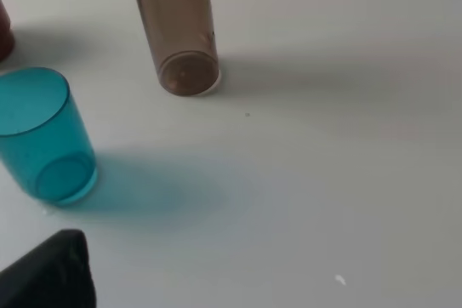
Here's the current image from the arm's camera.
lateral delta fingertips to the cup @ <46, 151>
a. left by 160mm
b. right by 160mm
a.
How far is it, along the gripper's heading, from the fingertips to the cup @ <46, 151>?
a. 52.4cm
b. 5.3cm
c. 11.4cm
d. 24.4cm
d.
